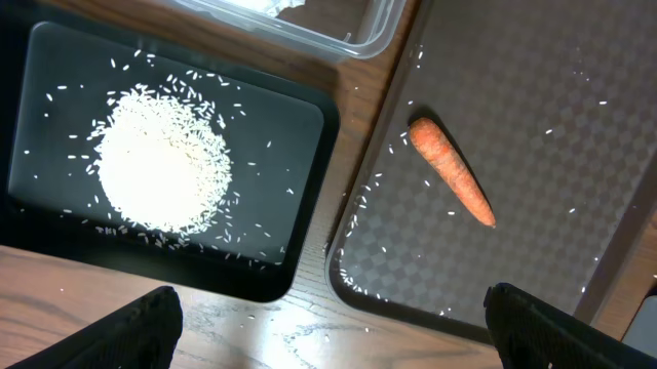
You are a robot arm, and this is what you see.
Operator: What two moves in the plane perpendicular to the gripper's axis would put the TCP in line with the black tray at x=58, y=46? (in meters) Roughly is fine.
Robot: left by 0.22, up by 0.06
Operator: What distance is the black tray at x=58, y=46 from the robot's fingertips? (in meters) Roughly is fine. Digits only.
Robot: 0.32
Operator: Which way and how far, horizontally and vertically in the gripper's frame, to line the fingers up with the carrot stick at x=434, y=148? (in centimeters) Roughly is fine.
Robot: right by 9, down by 3
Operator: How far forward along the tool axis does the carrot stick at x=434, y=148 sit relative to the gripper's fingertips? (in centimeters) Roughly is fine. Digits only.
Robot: 20
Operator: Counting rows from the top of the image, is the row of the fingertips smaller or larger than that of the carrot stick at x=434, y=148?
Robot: larger
